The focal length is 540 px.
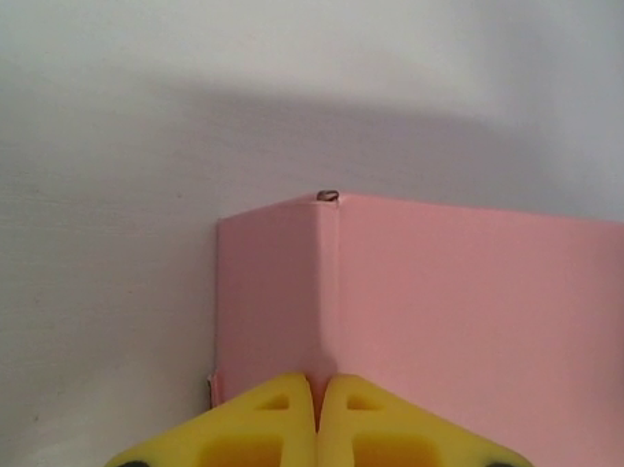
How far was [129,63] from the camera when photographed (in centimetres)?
11.3

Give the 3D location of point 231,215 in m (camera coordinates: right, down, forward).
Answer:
(-0.020, -0.005, 0.134)

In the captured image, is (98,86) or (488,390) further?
(488,390)

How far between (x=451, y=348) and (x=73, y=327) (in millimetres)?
80

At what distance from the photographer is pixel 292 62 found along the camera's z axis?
156 millimetres

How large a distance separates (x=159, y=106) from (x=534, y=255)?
0.349ft

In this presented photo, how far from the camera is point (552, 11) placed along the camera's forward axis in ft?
1.301

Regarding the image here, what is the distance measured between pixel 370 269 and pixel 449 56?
169 mm

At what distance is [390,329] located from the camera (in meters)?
0.111

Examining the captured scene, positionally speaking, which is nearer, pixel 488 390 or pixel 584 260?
pixel 488 390

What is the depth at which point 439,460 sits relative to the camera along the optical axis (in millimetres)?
67

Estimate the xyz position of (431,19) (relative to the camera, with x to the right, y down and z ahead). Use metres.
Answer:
(0.053, -0.094, 0.231)

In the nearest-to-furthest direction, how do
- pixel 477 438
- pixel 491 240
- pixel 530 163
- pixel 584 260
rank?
pixel 477 438 < pixel 491 240 < pixel 584 260 < pixel 530 163

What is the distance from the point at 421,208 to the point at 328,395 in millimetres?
53

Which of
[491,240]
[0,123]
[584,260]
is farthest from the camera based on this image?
[584,260]

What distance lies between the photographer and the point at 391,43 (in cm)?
20.2

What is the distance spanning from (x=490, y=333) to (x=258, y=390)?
0.236 ft

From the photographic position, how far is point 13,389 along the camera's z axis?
0.094 metres

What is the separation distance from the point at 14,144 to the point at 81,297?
0.031 m

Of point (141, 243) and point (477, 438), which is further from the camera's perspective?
point (141, 243)

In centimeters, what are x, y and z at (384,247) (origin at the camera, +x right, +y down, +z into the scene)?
(1.5, 0.3, 11.2)

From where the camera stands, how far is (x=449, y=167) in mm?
237

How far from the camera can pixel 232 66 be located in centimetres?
13.7
